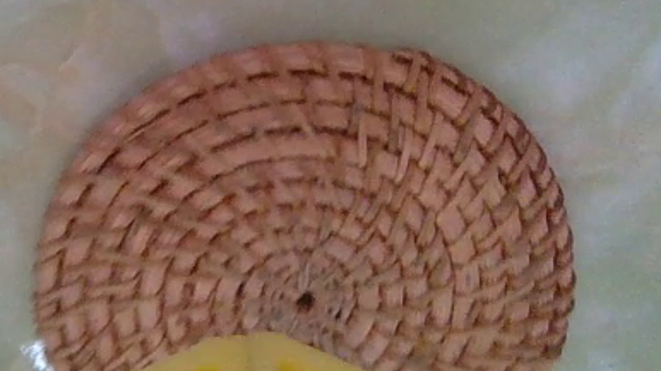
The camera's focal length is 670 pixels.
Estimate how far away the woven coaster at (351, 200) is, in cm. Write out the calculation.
Physical span ≈ 10.2 cm
Edges: (50, 207), (571, 246)
Span in pixels = √((571 - 50)² + (246 - 207)²) = 522 px
Depth = focal length · physical span / span in pixels = 670 · 10.2 / 522 = 13.1 cm
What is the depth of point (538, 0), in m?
0.12
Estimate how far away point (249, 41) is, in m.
0.12
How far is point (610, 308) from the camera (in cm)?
13.8
